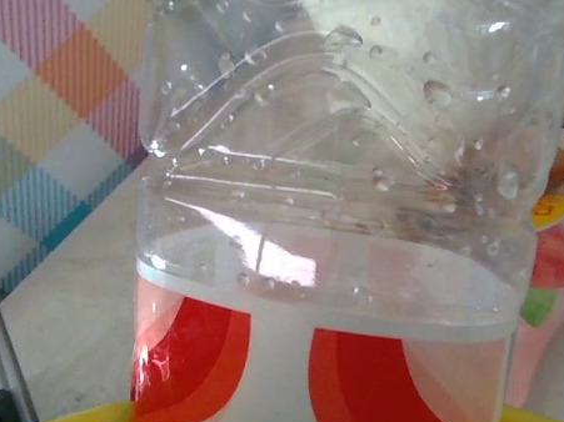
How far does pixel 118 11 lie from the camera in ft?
2.16

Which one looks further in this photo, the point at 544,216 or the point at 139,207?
the point at 139,207

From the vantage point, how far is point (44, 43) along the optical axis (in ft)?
2.04

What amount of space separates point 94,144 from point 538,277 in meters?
0.61

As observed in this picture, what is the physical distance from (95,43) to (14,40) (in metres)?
0.10

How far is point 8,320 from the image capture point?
2.029ft

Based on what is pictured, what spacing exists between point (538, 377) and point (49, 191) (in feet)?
2.11

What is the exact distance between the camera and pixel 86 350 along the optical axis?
1.707 ft

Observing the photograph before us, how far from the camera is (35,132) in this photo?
657 millimetres

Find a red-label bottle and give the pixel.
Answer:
[318, 352]

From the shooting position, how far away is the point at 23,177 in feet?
2.20

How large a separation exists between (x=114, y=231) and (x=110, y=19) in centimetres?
27.8

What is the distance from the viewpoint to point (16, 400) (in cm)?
52.3

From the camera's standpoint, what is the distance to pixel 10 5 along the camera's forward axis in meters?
0.59

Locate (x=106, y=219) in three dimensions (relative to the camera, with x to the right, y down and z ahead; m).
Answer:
(-0.231, 0.011, 0.651)

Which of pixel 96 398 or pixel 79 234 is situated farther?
pixel 79 234

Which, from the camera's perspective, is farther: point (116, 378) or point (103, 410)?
point (116, 378)

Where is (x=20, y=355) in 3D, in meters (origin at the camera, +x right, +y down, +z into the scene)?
(-0.307, 0.170, 0.566)
